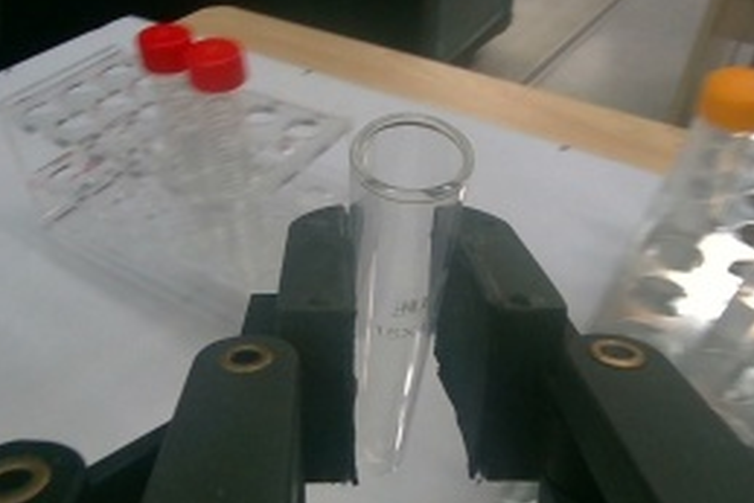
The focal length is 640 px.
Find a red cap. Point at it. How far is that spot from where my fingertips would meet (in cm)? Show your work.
Where the fingertips would meet: pixel (398, 304), depth ≈ 11.2 cm
Red cap: pixel (213, 56), depth ≈ 21.3 cm
Ahead = object depth - fingertip depth = 21.3 - 11.2 = 10.1 cm
Right of the fingertips ≈ -5.4 cm
Down from the fingertips ≈ -7.8 cm
Straight-line distance = √(ahead² + right² + down²) = √(10.1² + (-5.4)² + (-7.8)²) = 13.9 cm
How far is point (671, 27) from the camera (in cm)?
220.8
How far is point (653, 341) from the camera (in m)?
0.19
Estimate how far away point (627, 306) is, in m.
0.20
